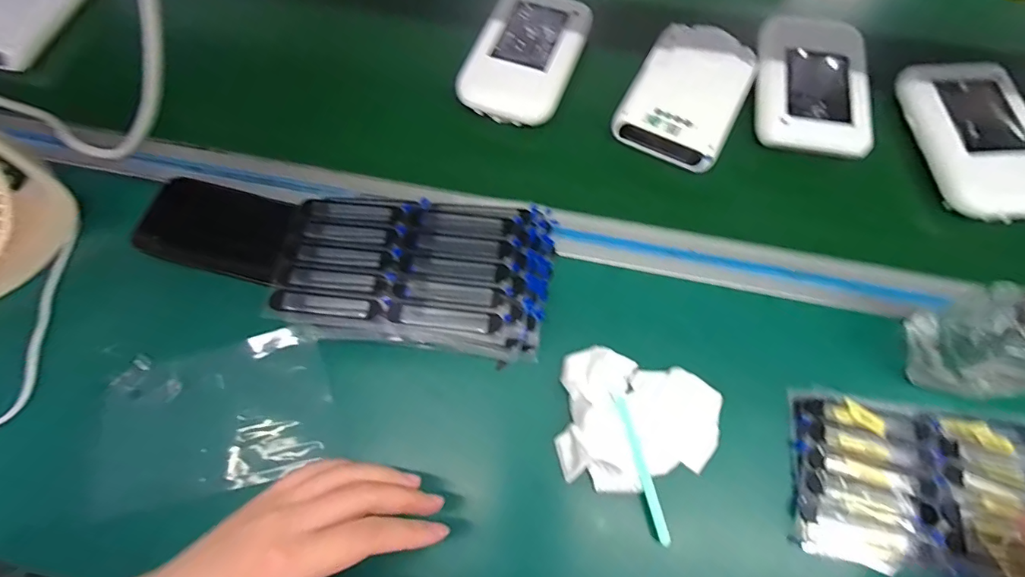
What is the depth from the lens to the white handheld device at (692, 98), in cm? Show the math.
Opposite edges: (718, 27), (656, 158)
Actual size across the line of sight ≈ 13.6 cm
Size in the image = √((718 - 656)² + (158 - 27)²) = 145 px
Focal length ≈ 470 px
Distance from the camera = focal length · actual size / size in the image = 470 · 13.6 / 145 = 44.1 cm
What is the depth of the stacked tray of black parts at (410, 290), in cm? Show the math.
Opposite edges: (278, 261), (547, 296)
Actual size across the line of sight ≈ 20.8 cm
Size in the image = √((547 - 278)² + (296 - 261)²) = 271 px
Distance from the camera = focal length · actual size / size in the image = 470 · 20.8 / 271 = 36.1 cm
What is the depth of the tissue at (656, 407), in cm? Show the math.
Opposite edges: (553, 440), (719, 440)
Actual size across the line of sight ≈ 11.6 cm
Size in the image = 719 - 553 = 166 px
Distance from the camera = focal length · actual size / size in the image = 470 · 11.6 / 166 = 32.8 cm
